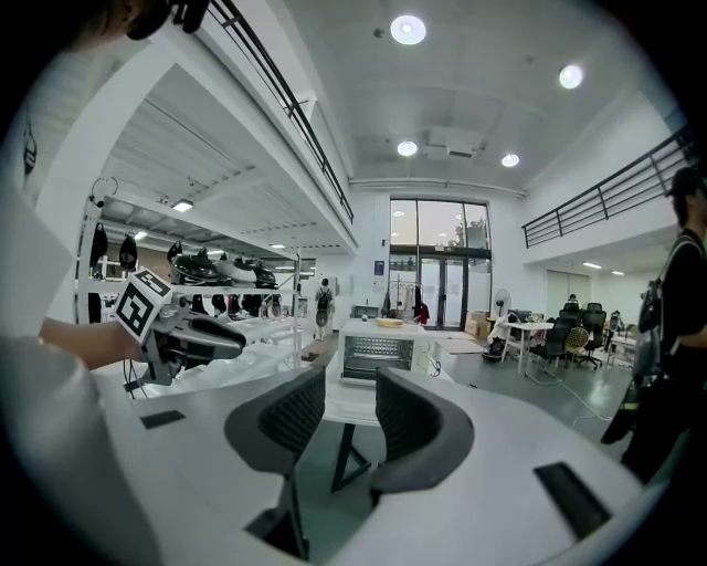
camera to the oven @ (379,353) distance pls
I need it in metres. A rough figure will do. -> Around 0.93 metres.
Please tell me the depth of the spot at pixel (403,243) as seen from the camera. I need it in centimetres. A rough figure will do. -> Estimated at 519 centimetres.
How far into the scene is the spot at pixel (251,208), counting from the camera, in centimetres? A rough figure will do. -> Approximately 259 centimetres.
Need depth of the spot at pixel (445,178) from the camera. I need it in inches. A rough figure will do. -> About 175 inches.
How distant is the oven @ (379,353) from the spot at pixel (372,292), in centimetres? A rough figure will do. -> Best guess: 414 centimetres.
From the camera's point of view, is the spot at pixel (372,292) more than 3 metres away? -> Yep
